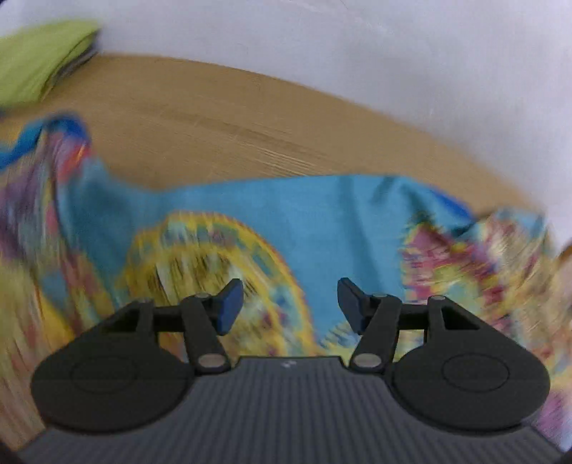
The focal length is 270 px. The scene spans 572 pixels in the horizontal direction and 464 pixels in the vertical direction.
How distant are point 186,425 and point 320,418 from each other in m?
0.03

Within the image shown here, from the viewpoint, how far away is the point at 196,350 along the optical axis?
65 mm

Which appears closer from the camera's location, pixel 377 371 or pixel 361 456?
pixel 361 456

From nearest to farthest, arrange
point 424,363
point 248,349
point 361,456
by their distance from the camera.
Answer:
point 361,456
point 424,363
point 248,349

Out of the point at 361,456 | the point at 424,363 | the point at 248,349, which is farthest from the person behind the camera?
the point at 248,349

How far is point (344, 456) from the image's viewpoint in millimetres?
34

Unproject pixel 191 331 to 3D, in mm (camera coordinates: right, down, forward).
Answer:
(-31, 26, 75)

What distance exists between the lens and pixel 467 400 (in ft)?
0.13

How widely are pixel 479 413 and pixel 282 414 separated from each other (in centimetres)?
4.1

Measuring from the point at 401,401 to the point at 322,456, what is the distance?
2.2 cm

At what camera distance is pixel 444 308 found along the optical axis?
0.286 feet

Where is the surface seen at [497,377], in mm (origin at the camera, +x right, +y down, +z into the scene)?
(50, 32, 44)

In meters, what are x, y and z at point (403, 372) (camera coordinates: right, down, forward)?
(0.026, 0.029, 0.054)

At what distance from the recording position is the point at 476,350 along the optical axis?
0.06 meters

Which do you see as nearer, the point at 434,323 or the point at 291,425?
the point at 291,425

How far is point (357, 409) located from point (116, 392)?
52 millimetres

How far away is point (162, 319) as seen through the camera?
0.286 feet

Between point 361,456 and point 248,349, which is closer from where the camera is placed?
point 361,456

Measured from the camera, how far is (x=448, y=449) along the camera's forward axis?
0.03 metres

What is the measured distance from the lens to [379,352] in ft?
0.21

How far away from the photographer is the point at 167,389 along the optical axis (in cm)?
4.8

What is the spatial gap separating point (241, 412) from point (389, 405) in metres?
0.03
